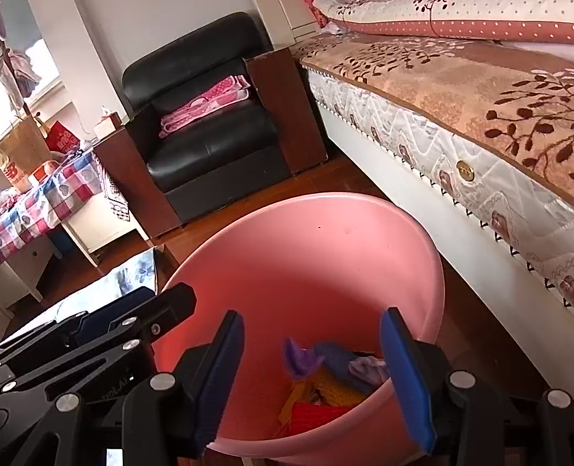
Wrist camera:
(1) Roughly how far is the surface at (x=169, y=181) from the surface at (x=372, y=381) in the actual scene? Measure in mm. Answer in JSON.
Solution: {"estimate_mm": 1232}
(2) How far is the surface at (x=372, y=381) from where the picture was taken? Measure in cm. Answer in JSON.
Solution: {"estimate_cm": 32.6}
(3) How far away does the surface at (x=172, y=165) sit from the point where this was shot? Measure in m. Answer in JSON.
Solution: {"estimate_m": 1.318}
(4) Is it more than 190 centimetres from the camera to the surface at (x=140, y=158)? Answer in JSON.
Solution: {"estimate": false}
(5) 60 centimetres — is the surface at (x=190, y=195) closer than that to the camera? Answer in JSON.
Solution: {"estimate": false}
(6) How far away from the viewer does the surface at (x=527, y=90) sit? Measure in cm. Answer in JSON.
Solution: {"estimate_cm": 35.0}
